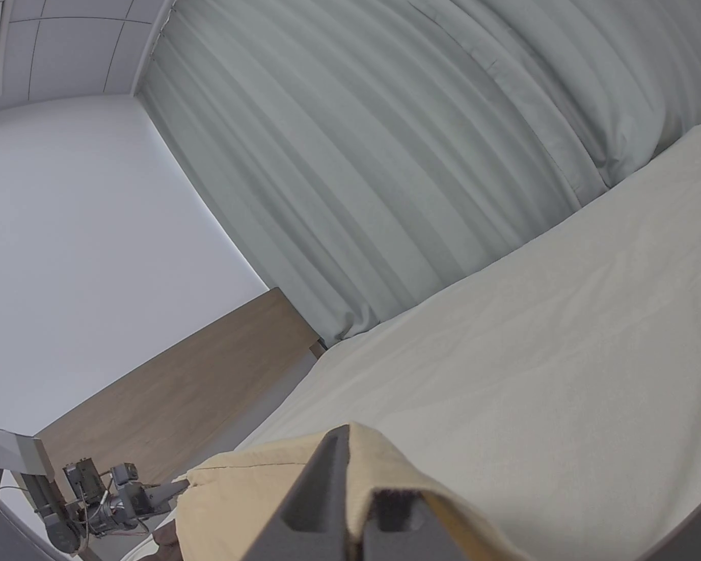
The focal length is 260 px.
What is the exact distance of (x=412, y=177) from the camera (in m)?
0.964

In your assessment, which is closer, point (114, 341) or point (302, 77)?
point (114, 341)

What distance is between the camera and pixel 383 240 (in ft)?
3.641

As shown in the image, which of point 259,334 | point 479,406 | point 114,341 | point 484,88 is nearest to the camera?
point 479,406

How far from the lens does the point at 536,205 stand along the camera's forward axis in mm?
817

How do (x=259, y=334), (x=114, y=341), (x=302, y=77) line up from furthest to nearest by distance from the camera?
(x=259, y=334) > (x=302, y=77) > (x=114, y=341)

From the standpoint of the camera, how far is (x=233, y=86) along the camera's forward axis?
1.156 m

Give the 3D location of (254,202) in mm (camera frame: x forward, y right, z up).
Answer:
(1331, -505, 414)

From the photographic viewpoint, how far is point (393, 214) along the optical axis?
1.076 m

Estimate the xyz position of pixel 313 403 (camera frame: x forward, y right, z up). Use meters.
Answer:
(0.820, -0.125, -0.406)

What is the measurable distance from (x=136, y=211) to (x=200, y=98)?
758 millimetres

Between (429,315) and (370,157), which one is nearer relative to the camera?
(429,315)

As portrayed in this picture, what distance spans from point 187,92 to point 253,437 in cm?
191.7

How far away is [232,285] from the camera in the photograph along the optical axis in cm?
138.6

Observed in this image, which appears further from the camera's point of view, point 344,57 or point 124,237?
point 124,237

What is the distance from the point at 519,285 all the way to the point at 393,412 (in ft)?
1.445

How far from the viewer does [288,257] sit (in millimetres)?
1365

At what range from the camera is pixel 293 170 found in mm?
1204

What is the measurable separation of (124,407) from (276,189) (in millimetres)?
1158

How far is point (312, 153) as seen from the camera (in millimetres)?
1091

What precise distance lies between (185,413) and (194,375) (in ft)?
0.537

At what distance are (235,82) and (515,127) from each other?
1330 mm

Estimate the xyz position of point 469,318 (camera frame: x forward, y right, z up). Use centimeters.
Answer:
(64.7, 30.9, -9.8)
